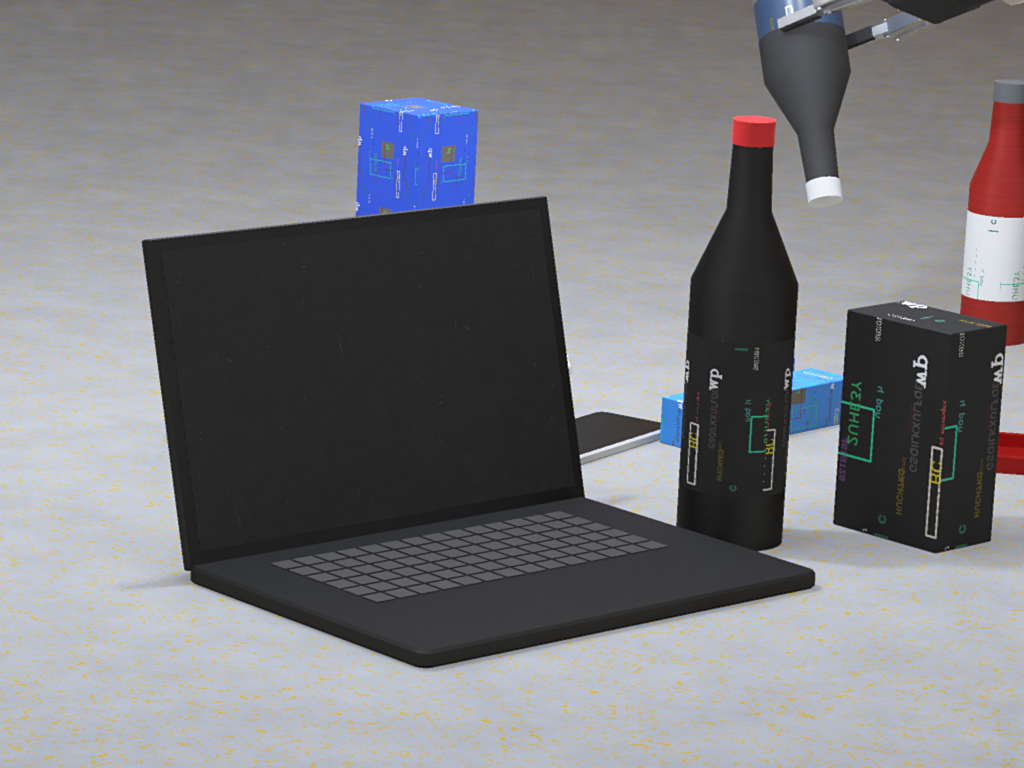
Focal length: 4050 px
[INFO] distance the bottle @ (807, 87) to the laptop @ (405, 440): 0.79 m
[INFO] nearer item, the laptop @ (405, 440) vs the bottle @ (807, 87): the laptop
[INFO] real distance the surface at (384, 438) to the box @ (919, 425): 0.38 m
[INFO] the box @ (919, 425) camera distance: 2.86 m
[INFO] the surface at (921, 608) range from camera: 2.72 m
